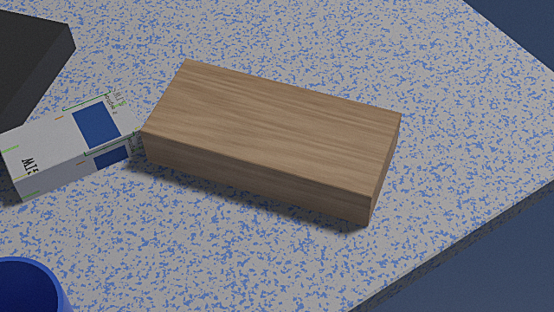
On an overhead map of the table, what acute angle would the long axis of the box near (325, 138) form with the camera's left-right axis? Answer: 21°
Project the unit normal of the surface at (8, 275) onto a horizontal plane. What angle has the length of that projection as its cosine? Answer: 1°
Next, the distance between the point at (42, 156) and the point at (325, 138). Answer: 233 millimetres
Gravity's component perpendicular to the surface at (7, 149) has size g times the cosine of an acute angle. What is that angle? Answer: 0°
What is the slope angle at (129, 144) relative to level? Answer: 90°
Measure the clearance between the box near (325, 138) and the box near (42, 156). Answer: 6 millimetres
